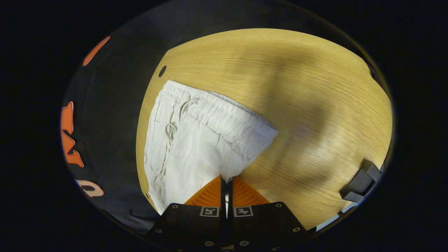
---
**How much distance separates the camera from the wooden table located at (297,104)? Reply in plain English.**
The wooden table located at (297,104) has a depth from the camera of 99 mm.

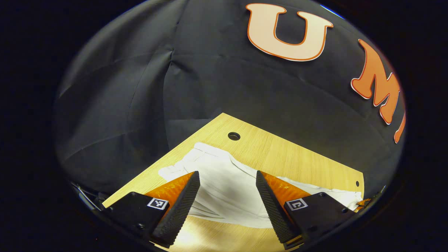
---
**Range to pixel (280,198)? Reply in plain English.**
From the lens, pixel (280,198) is about 78 mm away.

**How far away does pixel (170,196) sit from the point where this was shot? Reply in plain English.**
Relative to the camera, pixel (170,196) sits at a depth of 82 mm.

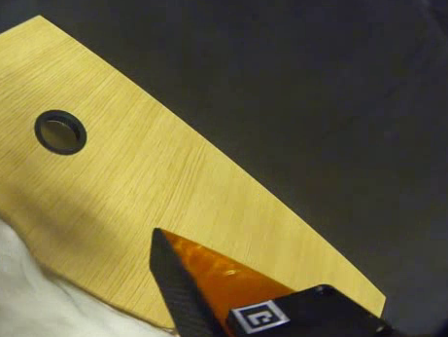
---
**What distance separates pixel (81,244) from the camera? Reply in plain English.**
From where the picture was taken, pixel (81,244) is about 281 mm away.

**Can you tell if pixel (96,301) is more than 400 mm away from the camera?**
No.

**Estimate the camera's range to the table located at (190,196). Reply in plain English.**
The table located at (190,196) appears at a camera distance of 411 mm.

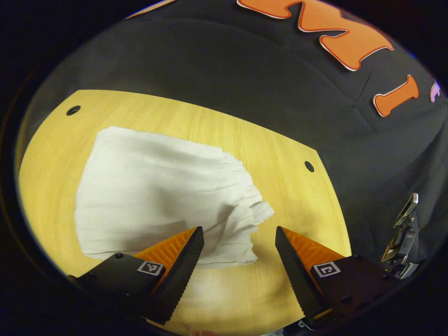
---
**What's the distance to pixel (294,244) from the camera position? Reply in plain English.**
The distance from the camera to pixel (294,244) comes out to 107 mm.

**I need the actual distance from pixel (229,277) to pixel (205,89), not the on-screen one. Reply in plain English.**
As the crow flies, pixel (229,277) to pixel (205,89) is 477 mm.

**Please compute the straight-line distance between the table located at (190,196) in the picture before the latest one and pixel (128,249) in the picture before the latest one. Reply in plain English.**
As the crow flies, the table located at (190,196) in the picture before the latest one to pixel (128,249) in the picture before the latest one is 124 mm.

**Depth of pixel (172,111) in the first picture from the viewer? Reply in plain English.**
The distance from the camera to pixel (172,111) in the first picture is 222 mm.

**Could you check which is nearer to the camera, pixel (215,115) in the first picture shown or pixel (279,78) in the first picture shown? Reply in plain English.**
Of the two, pixel (215,115) in the first picture shown and pixel (279,78) in the first picture shown, the one nearest the camera is pixel (279,78) in the first picture shown.

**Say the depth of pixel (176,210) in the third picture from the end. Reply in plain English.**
Along the camera's viewing axis, pixel (176,210) in the third picture from the end is 64 mm out.

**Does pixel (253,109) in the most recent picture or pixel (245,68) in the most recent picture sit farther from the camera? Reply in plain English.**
In terms of distance to the camera, between pixel (253,109) in the most recent picture and pixel (245,68) in the most recent picture the larger belongs to pixel (253,109) in the most recent picture.

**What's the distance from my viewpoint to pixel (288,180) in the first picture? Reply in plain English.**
Measured from the camera, pixel (288,180) in the first picture is 98 mm away.

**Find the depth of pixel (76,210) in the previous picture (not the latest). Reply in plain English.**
From where the picture was taken, pixel (76,210) in the previous picture (not the latest) is about 290 mm away.

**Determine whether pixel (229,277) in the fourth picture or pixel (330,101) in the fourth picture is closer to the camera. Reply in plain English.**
In the comparison between pixel (229,277) in the fourth picture and pixel (330,101) in the fourth picture, the closer to the camera is pixel (229,277) in the fourth picture.

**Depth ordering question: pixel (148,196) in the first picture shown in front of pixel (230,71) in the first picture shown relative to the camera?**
No.

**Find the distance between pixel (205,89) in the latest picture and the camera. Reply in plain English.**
Pixel (205,89) in the latest picture is at a depth of 348 mm.

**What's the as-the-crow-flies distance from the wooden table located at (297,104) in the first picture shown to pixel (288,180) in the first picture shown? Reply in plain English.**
Taking depth into account, the wooden table located at (297,104) in the first picture shown and pixel (288,180) in the first picture shown are 93 mm apart.

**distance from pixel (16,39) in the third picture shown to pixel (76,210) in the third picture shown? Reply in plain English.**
The distance separating pixel (16,39) in the third picture shown and pixel (76,210) in the third picture shown is roughly 278 mm.

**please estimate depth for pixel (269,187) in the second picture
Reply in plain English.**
The estimated depth of pixel (269,187) in the second picture from the camera is 101 mm.

